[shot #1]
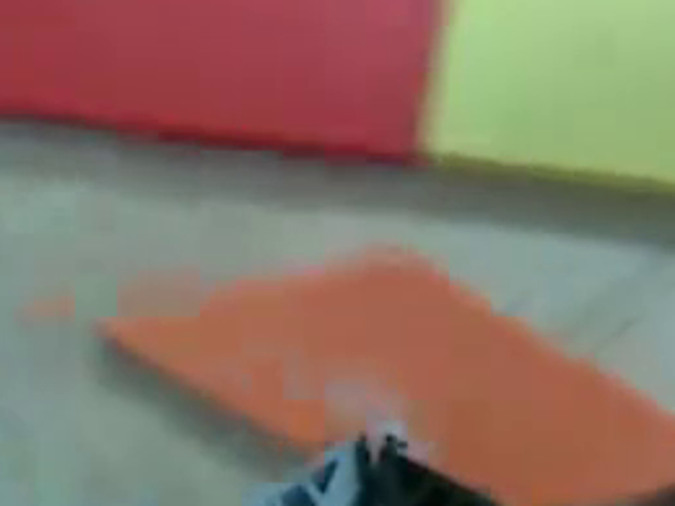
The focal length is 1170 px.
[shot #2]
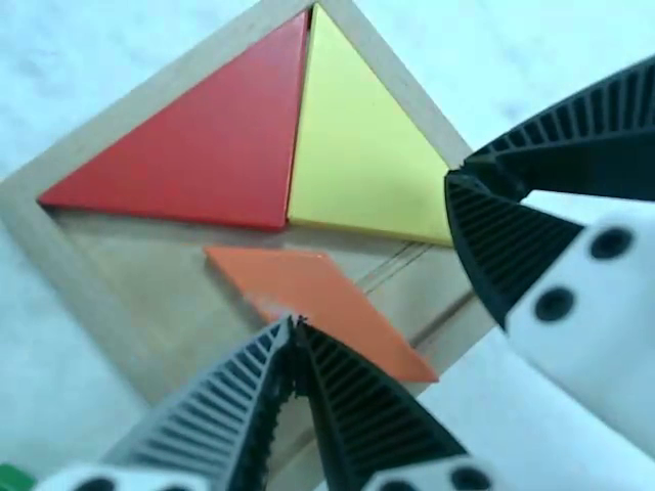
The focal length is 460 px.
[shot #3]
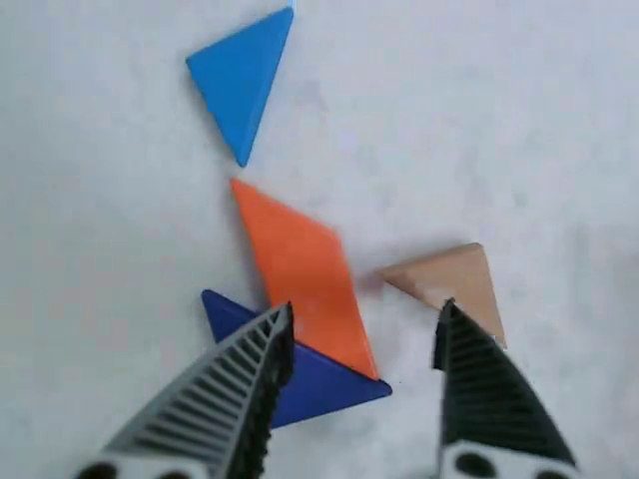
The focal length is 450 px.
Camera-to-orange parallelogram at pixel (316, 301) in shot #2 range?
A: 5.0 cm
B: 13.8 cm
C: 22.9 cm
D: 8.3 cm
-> B
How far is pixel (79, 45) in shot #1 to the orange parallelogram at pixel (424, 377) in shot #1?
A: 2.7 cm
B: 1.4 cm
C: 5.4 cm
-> C
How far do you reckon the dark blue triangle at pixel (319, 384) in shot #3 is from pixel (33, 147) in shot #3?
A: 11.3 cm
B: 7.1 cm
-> A
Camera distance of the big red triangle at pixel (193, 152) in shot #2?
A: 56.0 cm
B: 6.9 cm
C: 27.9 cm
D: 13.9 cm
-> D
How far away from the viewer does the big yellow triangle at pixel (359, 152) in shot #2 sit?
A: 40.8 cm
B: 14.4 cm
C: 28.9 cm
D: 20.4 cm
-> B
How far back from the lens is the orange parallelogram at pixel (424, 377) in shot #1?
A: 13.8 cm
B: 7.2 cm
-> A
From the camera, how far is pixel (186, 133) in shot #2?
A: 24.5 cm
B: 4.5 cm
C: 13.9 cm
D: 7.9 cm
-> C
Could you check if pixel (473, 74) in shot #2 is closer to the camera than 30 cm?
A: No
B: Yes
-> B
